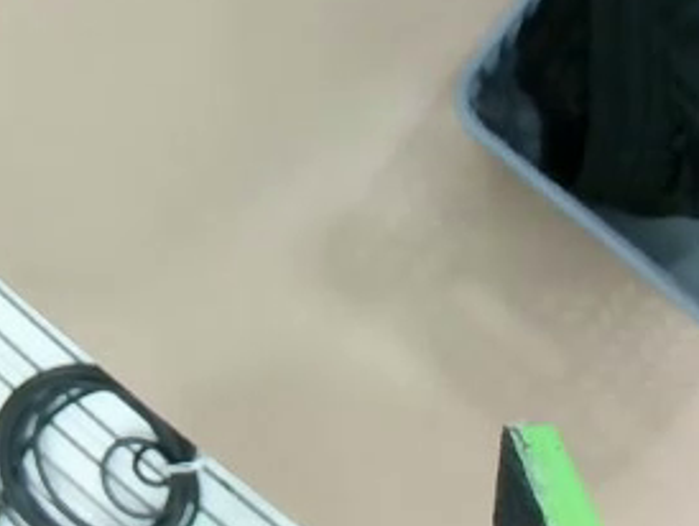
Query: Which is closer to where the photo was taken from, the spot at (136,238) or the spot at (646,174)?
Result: spot at (646,174)
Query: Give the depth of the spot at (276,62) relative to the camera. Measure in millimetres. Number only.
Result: 538
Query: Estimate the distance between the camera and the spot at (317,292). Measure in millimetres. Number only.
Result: 554
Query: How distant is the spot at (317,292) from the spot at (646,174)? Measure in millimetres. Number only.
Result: 208
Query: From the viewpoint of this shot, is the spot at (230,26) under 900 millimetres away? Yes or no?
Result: yes
